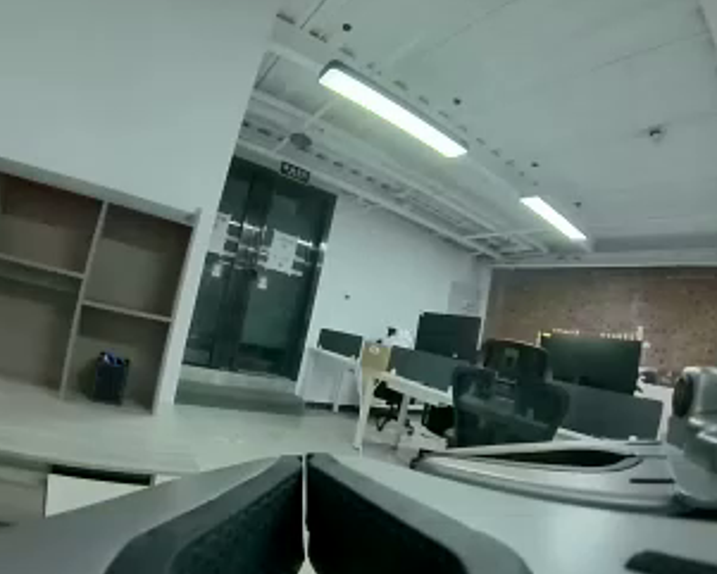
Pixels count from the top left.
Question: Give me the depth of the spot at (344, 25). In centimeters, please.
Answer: 198.4 cm

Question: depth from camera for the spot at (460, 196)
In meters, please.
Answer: 4.081 m

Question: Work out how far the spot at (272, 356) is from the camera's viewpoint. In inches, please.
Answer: 160.1 in

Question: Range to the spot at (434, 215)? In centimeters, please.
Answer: 486.1 cm

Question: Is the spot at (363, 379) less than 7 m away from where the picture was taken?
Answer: Yep

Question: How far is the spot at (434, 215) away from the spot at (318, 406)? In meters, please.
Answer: 2.913 m

